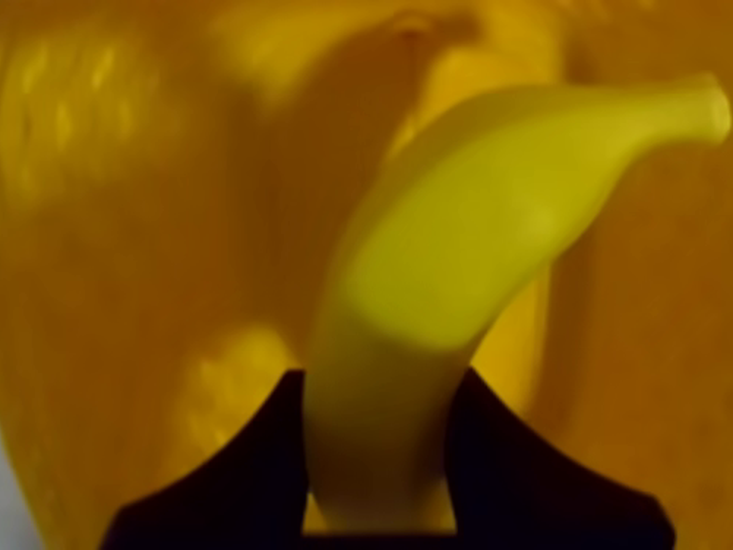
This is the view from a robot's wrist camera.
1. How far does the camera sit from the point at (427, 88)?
180mm
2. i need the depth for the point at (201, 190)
186mm
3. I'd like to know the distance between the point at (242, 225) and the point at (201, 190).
19mm
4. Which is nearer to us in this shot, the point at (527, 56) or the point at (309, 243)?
the point at (527, 56)
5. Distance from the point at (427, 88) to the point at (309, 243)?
67mm
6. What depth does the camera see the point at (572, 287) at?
188mm
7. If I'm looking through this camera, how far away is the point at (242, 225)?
191mm
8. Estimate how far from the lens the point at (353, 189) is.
190mm
